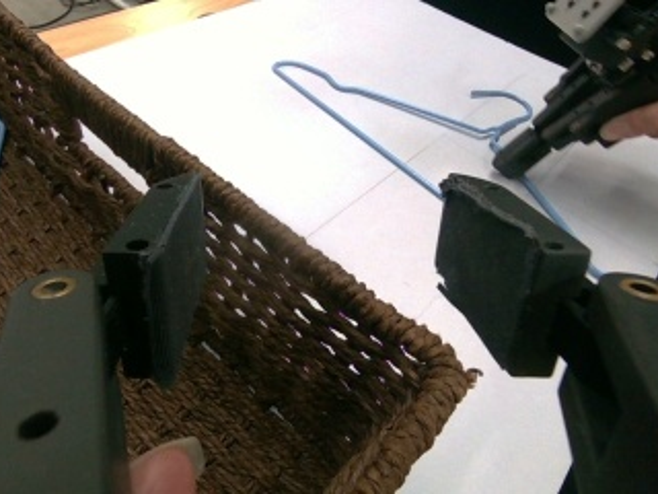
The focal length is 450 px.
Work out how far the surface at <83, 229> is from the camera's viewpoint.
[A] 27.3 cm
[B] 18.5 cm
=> [A]
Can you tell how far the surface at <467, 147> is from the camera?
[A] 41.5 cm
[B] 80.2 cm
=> [A]
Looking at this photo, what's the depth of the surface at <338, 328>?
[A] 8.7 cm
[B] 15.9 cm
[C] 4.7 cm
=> [B]
